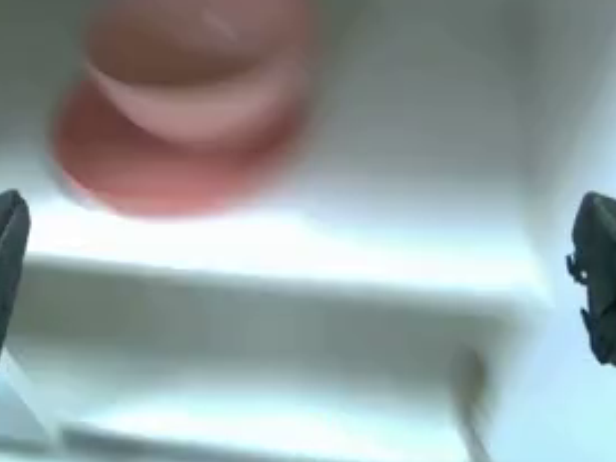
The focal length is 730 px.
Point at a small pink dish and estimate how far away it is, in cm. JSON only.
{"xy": [202, 34], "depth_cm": 49.9}
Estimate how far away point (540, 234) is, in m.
0.40
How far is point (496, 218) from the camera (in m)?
0.42
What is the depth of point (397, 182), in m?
0.45
